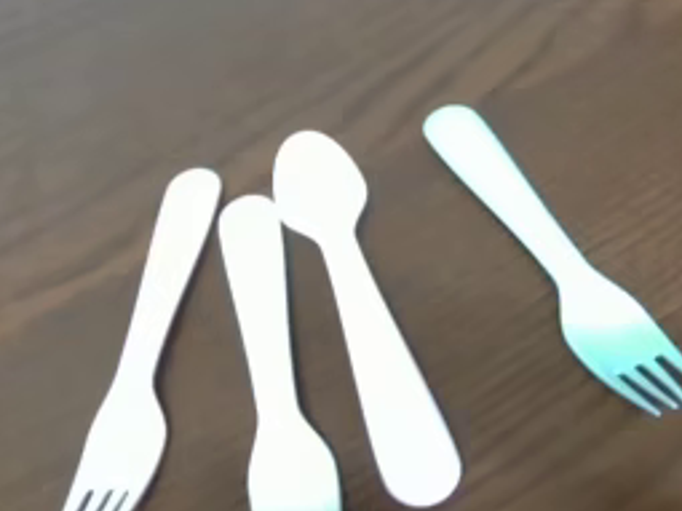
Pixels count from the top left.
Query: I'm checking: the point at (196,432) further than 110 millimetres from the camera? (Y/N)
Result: Y
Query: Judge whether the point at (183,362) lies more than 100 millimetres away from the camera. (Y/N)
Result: Y
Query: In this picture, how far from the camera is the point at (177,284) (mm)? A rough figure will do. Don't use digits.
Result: Three hundred ten millimetres
